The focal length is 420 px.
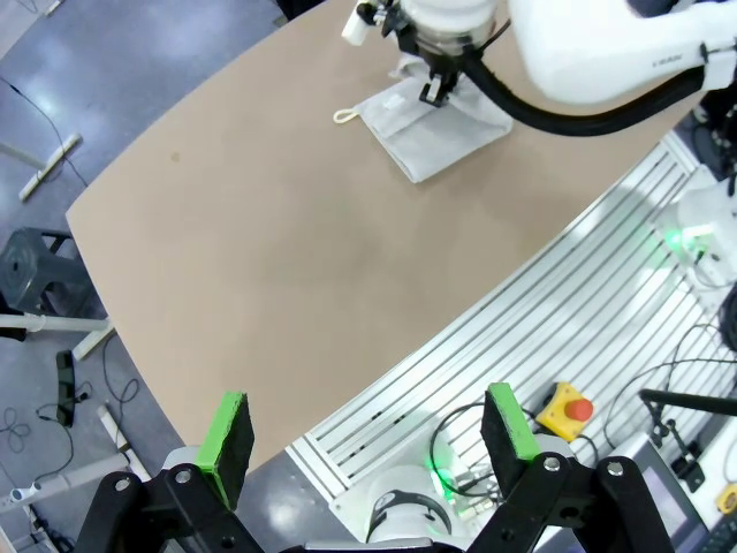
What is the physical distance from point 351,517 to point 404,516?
0.705 feet

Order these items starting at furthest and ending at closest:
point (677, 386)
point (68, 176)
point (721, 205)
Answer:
point (68, 176), point (677, 386), point (721, 205)

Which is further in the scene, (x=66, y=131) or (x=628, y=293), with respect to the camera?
(x=66, y=131)

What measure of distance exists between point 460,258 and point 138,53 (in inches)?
83.81

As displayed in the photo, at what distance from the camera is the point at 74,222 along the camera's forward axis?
25.88 inches

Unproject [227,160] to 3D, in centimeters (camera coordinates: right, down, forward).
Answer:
(-22.9, -20.5, 63.9)

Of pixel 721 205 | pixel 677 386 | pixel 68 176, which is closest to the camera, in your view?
pixel 721 205

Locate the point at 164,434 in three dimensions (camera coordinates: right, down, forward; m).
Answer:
(-0.819, 0.601, 1.478)

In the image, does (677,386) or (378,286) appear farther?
(677,386)

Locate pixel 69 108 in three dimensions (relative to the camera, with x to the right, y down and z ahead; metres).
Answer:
(-1.644, -0.977, 1.744)

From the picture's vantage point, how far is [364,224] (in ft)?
1.991

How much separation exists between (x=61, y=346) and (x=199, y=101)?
157.2cm

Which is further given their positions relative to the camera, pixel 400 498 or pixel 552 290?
pixel 552 290

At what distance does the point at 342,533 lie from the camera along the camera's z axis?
4.556 feet

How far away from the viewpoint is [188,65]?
5.543 ft

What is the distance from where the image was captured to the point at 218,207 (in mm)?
631

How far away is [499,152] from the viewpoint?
0.603 m

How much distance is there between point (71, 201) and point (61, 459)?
4.142ft

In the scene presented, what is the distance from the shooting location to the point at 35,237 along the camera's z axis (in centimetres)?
125.0

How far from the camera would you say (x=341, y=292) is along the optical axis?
59.8 cm

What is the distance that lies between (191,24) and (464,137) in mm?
1895

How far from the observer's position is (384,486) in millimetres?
626

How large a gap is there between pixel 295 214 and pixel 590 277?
21.14 inches
